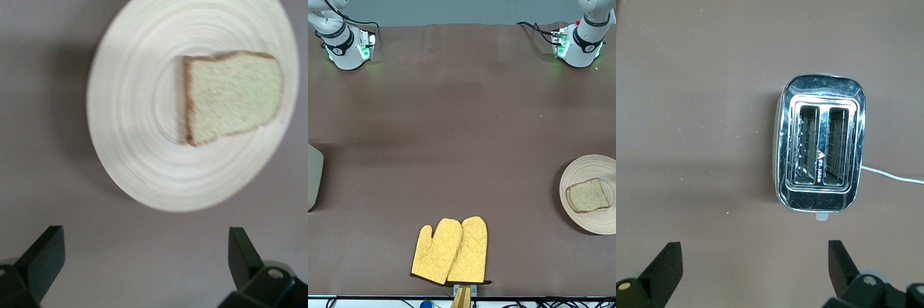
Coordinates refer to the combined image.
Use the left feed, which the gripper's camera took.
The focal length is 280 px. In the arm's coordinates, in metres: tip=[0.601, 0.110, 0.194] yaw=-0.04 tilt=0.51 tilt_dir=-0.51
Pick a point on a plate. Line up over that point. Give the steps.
Plate: at (141, 113)
Going straight down, the gripper lands at: (79, 143)
Offset right in the image: about 0.074 m
Offset up in the image: about 0.032 m
Image right, in the arm's axes = (cos(yaw), sin(yaw)) = (cos(-0.04), sin(-0.04)) = (0.999, -0.040)
Image up, in the arm's axes = (-sin(yaw), cos(yaw)) = (0.040, 0.999)
Move = offset right * image right + offset up * image up = 0.074 * (0.999, -0.040) + 0.032 * (0.040, 0.999) = (0.075, 0.029) m
New position = tip + move = (0.601, 0.110) + (0.075, 0.029) = (0.676, 0.139) m
Length of the move = sqrt(0.075^2 + 0.029^2) = 0.080 m
Lined up to begin with (within 0.02 m)? 0.080 >= 0.02, so no
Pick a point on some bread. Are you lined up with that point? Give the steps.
Bread: at (234, 96)
Going straight down, the gripper lands at: (79, 143)
Offset right in the image: about 0.204 m
Offset up in the image: about 0.044 m
Image right, in the arm's axes = (cos(yaw), sin(yaw)) = (cos(-0.04), sin(-0.04)) = (0.999, -0.040)
Image up, in the arm's axes = (-sin(yaw), cos(yaw)) = (0.040, 0.999)
Move = offset right * image right + offset up * image up = 0.204 * (0.999, -0.040) + 0.044 * (0.040, 0.999) = (0.206, 0.036) m
New position = tip + move = (0.601, 0.110) + (0.206, 0.036) = (0.807, 0.146) m
Length of the move = sqrt(0.206^2 + 0.036^2) = 0.209 m
Lined up (within 0.02 m)? 0.209 >= 0.02, so no
